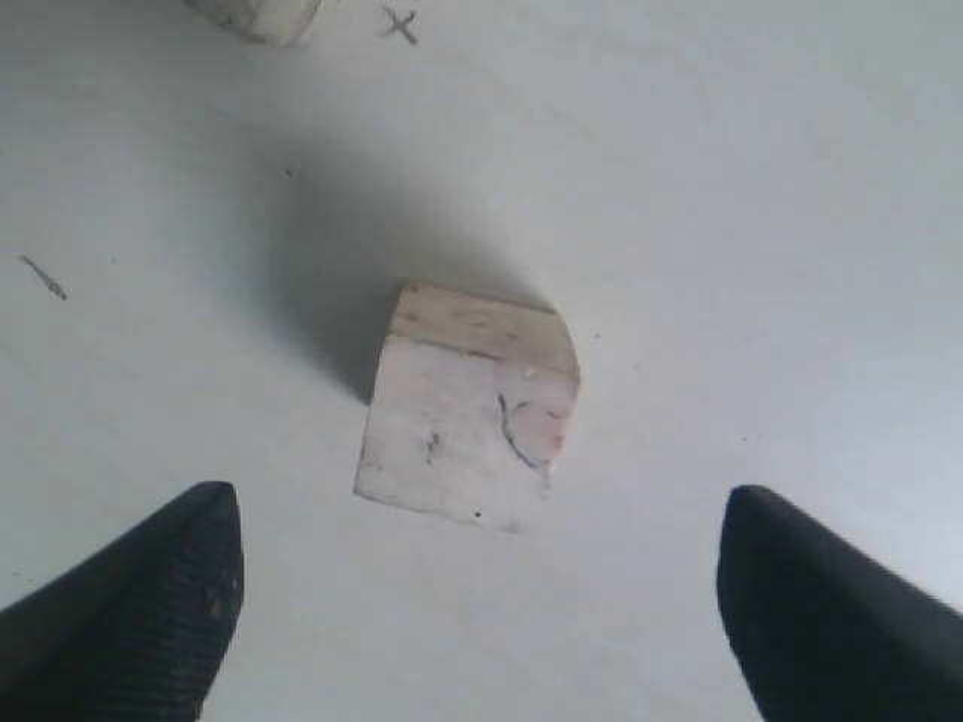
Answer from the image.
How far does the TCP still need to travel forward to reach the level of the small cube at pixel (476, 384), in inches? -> 1.4in or so.
